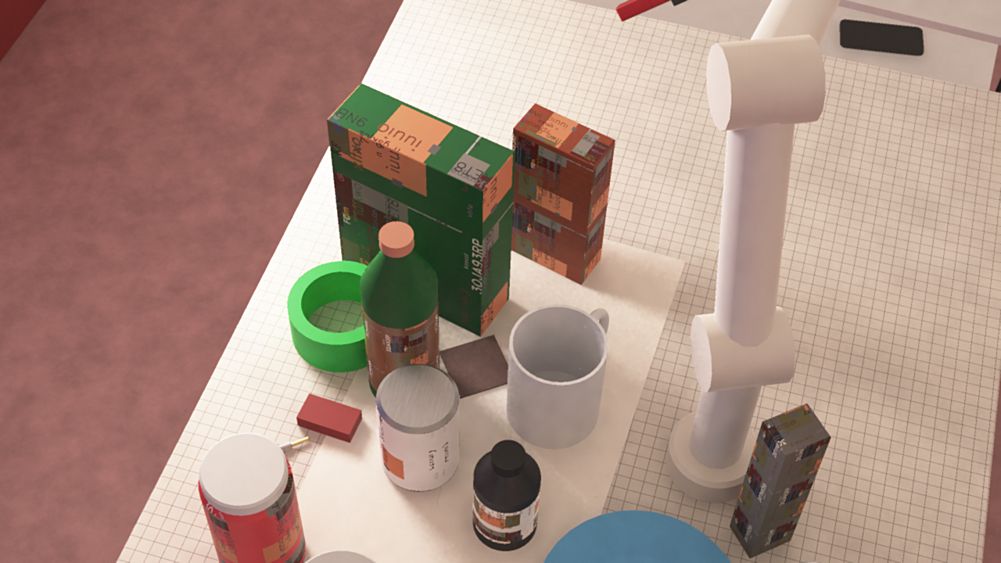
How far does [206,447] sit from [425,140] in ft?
1.179

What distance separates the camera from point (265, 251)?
2.602 metres

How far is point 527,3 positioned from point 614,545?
74.4 centimetres

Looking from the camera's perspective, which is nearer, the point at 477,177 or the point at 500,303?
the point at 477,177

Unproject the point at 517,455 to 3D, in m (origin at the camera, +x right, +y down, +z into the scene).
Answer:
(0.014, 0.148, 1.206)

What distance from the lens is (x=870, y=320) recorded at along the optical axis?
1453mm

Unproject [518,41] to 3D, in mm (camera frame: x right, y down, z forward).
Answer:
(22, -287, 1697)

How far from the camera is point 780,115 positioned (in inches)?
40.77

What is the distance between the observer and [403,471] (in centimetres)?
129.0

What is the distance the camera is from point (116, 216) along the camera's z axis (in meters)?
2.646

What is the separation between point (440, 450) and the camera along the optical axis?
126.8 centimetres

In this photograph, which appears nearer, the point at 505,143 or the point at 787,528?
the point at 787,528

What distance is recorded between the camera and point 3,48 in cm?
288.4

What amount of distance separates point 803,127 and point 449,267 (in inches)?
19.58

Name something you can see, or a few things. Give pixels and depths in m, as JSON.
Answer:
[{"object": "box", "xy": [560, 192], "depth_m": 1.383}, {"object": "tile", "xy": [476, 366], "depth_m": 1.403}]

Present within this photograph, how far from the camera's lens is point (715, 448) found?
1.274 meters

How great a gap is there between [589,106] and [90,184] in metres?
1.379
